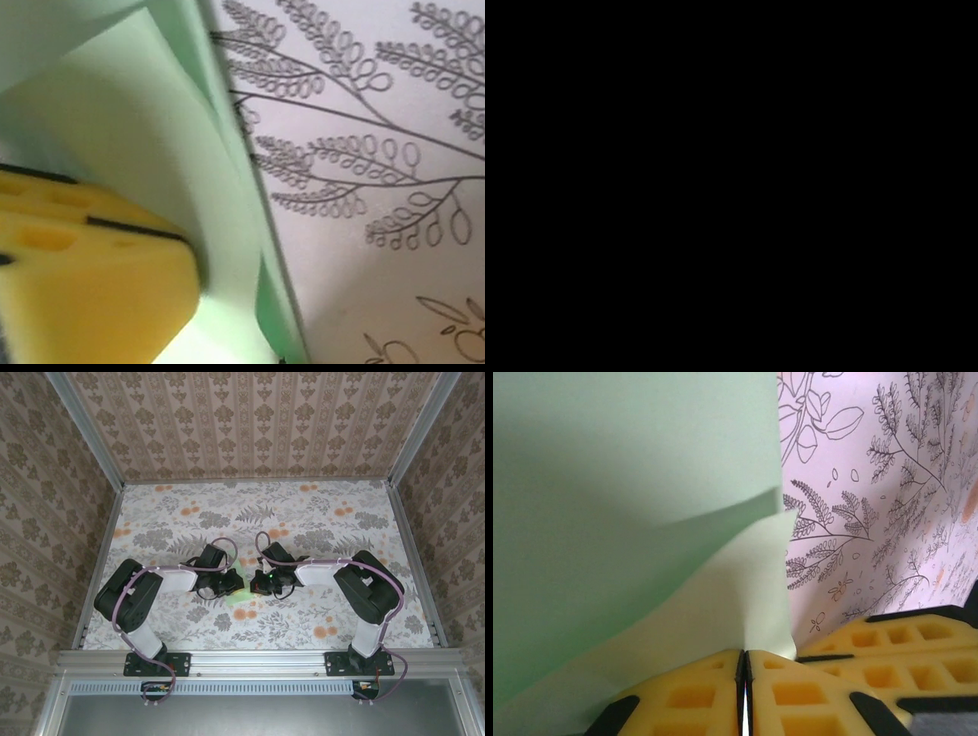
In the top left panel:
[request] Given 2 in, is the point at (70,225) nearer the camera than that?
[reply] no
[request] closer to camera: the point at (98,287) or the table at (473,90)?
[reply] table at (473,90)
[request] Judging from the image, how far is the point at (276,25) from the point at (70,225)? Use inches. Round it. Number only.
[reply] 2
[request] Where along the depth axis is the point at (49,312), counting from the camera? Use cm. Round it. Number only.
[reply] 7
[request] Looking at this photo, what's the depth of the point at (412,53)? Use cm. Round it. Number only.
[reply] 6
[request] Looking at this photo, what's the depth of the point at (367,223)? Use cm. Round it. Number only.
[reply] 7
